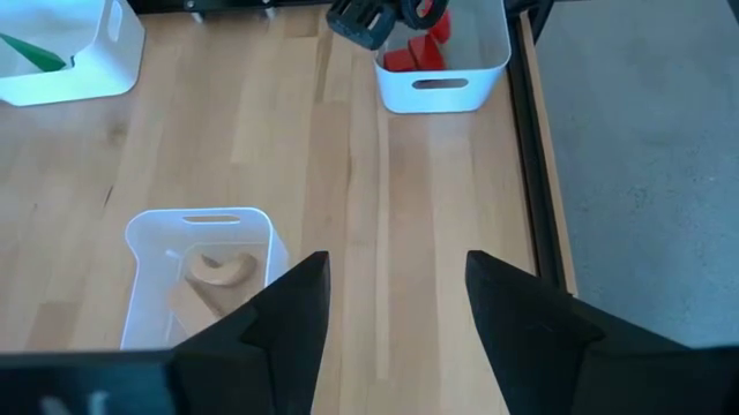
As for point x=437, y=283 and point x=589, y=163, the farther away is point x=589, y=163.
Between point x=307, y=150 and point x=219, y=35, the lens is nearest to point x=307, y=150.
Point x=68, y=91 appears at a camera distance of nineteen inches.
